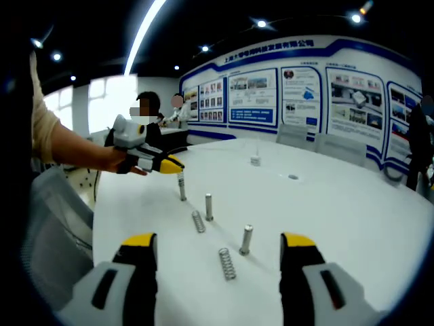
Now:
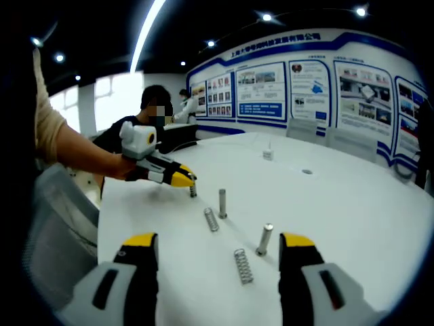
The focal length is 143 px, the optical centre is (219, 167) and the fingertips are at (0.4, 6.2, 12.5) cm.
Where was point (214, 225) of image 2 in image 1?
[201, 226]
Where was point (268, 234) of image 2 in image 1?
[248, 235]
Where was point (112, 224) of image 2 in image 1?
[106, 225]
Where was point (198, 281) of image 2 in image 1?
[186, 277]
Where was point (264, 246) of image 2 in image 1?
[247, 246]
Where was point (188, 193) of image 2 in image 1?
[178, 196]
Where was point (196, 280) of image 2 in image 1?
[184, 277]
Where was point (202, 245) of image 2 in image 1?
[190, 246]
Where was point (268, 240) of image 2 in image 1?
[249, 240]
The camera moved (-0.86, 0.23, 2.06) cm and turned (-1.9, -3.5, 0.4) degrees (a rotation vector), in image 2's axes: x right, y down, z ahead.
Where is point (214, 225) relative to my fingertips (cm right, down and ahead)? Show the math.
Same point in image 1: (201, 226)
Lens distortion: small
Without the rotation = (201, 226) rotated by (1.9, 3.5, -0.4) degrees = (210, 220)
Shift in y = 220 - 225 = -5 px, too small to triangulate
Depth ≈ 22.9 cm
Right of the camera ≈ -0.7 cm
Down from the camera ≈ 9.7 cm
Offset = (right, down, depth) - fingertips = (-0.7, 9.7, 22.9) - (0.4, 6.2, 12.5) = (-1.1, 3.5, 10.4) cm
Would closing now pinch that exact spot? no
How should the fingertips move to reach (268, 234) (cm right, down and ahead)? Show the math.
Same point in image 1: (248, 235)
Lens distortion: too large to triangulate
Depth ≈ 15.4 cm
Right of the camera ≈ 6.0 cm
Down from the camera ≈ 8.2 cm
Offset = (right, down, depth) - fingertips = (6.0, 8.2, 15.4) - (0.4, 6.2, 12.5) = (5.6, 2.0, 2.9) cm
Would closing now pinch that exact spot? no
